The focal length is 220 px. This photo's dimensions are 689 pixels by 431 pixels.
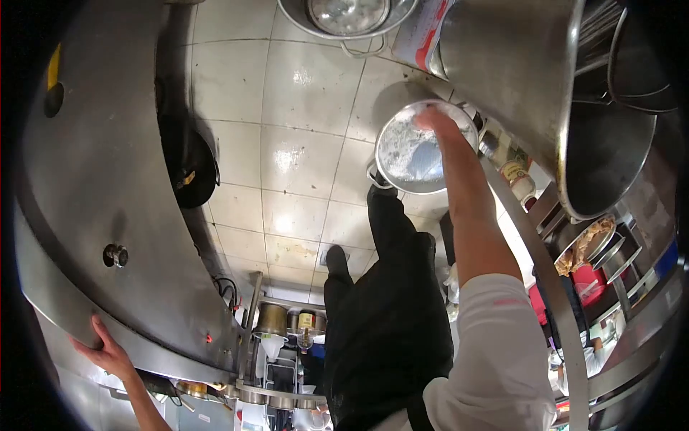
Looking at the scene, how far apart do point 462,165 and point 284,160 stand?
665 millimetres

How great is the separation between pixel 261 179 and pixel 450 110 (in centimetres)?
75.2

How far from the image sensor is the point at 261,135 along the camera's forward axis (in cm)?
72.8

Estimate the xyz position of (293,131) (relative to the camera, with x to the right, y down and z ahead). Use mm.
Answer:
(-215, -285, 725)

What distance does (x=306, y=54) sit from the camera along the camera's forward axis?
53.9cm

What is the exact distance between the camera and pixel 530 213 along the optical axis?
322 mm

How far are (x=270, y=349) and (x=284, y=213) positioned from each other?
2.968 feet

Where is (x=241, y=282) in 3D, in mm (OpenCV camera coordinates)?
(-886, 547, 1517)

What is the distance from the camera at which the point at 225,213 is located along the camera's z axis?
100.2 centimetres

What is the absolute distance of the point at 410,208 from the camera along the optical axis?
1.006 m

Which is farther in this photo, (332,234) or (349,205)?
(332,234)

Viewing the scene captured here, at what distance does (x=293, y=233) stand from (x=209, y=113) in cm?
71.2

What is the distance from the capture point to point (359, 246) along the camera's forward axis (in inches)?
47.31

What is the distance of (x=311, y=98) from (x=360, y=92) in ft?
0.523

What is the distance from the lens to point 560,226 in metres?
0.260

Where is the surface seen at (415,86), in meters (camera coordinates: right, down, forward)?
(0.197, -0.407, 0.611)

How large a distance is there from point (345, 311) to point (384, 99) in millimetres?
672

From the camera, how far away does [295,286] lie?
5.144 ft

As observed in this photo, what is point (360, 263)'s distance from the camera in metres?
1.281
